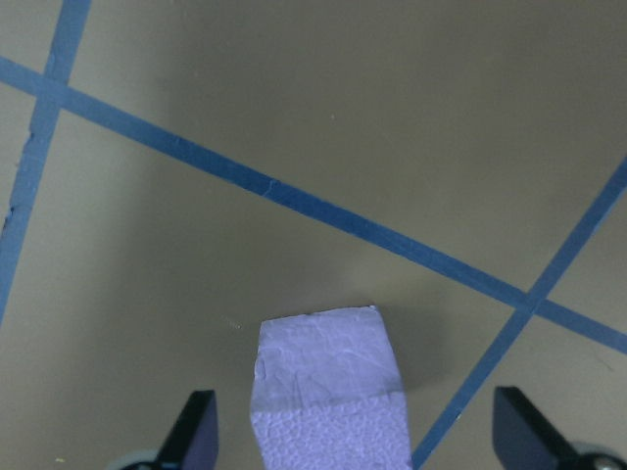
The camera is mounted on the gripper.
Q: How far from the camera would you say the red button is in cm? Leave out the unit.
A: not in view
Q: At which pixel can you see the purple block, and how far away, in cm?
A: (329, 392), 17.5 cm
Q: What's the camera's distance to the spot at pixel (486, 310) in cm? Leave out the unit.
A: 22.9
